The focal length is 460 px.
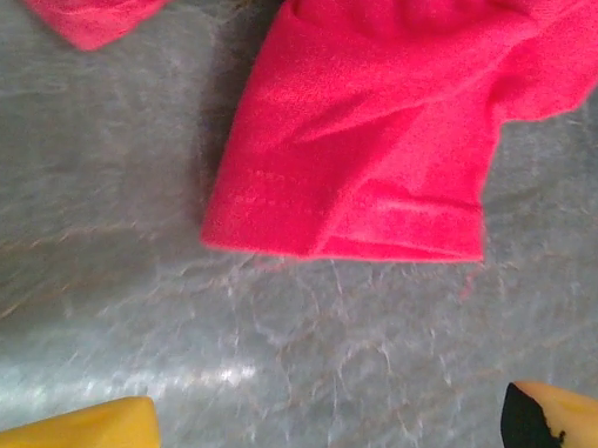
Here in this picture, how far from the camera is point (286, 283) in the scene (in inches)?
5.72

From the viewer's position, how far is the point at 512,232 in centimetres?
19.8

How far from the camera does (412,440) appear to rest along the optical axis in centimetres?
19.9

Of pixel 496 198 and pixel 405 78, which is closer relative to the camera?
pixel 405 78

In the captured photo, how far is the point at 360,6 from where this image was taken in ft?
0.342

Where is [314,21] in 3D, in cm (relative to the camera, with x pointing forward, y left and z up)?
(10.4, -0.4, 4.5)

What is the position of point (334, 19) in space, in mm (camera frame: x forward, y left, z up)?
(104, -8, 46)

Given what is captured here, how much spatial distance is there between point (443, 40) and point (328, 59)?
0.086 feet

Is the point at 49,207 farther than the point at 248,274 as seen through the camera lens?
No

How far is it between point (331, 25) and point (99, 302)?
8.8cm

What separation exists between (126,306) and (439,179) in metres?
0.109

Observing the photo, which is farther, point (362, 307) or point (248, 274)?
point (362, 307)

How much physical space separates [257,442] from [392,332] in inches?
2.48

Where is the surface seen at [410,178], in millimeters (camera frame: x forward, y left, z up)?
(152, -37, 15)

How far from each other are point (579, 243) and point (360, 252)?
0.146 meters

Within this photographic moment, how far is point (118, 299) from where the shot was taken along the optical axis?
12.1cm

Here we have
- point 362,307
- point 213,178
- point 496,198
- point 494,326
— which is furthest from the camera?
point 494,326

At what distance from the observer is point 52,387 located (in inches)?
4.64

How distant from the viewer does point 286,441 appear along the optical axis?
0.162 metres

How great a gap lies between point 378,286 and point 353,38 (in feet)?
0.298

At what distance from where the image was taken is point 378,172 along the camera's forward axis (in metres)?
0.142

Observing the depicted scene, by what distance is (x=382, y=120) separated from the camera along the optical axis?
0.115 metres

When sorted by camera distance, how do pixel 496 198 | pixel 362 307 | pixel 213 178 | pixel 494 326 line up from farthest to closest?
1. pixel 494 326
2. pixel 496 198
3. pixel 362 307
4. pixel 213 178
